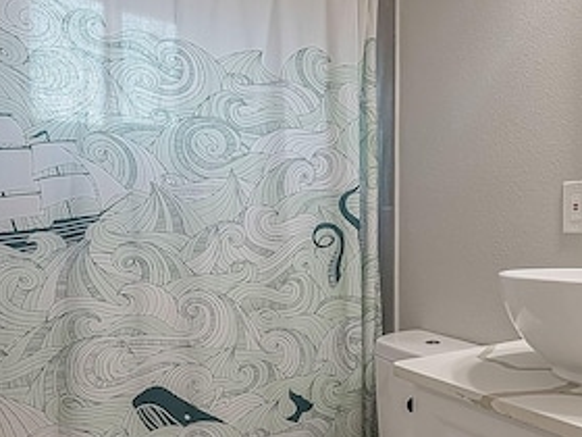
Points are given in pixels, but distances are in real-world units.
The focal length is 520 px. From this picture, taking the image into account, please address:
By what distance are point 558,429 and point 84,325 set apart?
123 cm

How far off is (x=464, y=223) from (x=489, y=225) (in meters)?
0.10

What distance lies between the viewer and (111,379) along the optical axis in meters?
1.48

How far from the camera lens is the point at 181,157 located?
5.17 feet

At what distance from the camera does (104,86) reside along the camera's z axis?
5.02 ft

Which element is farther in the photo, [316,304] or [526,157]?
[316,304]

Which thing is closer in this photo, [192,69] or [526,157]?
[526,157]

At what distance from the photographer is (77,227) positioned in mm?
1483

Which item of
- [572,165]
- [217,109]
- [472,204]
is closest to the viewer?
[572,165]

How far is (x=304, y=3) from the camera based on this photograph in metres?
1.71

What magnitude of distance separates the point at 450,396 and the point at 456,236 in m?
0.83

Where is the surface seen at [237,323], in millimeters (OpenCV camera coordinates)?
(-129, 311, 1599)

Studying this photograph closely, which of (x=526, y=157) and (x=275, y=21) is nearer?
(x=526, y=157)

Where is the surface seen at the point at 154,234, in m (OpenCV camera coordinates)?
(-0.33, 0.05, 1.54)

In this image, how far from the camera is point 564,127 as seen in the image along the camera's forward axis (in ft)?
3.56

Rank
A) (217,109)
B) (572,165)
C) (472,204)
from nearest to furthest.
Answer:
(572,165) < (472,204) < (217,109)

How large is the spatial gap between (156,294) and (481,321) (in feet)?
2.89

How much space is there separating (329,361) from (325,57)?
38.5 inches

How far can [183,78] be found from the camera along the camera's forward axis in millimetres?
1588

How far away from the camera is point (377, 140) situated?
177 centimetres

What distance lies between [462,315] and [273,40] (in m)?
1.01

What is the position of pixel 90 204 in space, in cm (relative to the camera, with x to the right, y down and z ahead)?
(-47, -3, 149)

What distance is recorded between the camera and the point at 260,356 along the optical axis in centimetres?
161
